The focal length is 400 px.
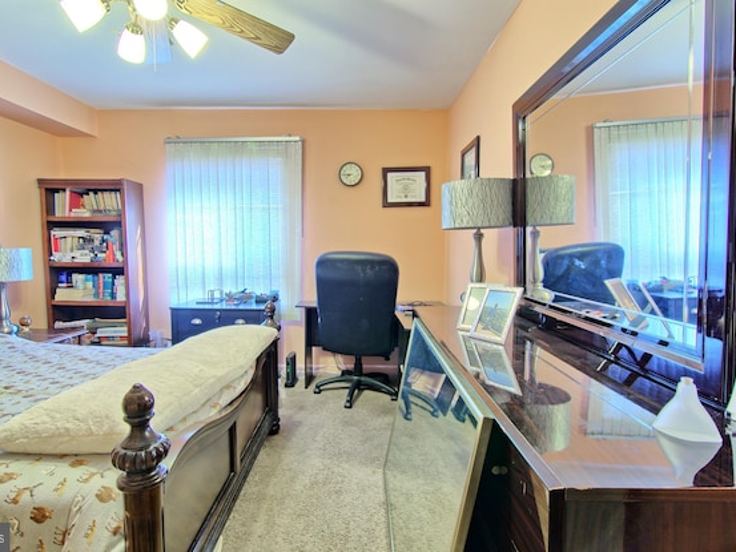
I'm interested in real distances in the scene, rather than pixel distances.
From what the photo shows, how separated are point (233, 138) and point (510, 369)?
328 centimetres

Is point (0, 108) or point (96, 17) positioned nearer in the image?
point (96, 17)

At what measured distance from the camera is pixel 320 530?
67.0 inches

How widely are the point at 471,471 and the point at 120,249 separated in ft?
11.6

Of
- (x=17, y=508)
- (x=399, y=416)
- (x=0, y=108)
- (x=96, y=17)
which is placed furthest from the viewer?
(x=0, y=108)

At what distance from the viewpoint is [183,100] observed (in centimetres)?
339

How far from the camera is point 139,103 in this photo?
3411 mm

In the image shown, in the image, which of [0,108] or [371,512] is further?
[0,108]

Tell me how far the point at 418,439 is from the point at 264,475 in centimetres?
94

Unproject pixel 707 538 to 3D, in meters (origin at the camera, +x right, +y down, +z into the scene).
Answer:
(0.49, 0.38, 0.61)

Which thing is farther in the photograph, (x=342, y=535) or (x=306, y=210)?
(x=306, y=210)

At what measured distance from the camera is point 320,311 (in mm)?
2990

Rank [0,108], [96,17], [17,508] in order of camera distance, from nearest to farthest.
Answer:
1. [17,508]
2. [96,17]
3. [0,108]

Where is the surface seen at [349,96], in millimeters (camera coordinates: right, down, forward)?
(-163, -1505, 3377)

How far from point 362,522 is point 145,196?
3.32 meters

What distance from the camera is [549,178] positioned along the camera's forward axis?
169 centimetres

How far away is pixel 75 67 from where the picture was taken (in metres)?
2.70

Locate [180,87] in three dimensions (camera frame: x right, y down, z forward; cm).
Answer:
(-148, -149, 310)

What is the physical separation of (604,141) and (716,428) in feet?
2.87

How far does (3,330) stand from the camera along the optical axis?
272cm

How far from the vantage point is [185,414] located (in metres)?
1.24

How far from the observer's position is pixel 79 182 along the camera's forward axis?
3.28 meters

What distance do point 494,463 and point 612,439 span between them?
240 mm
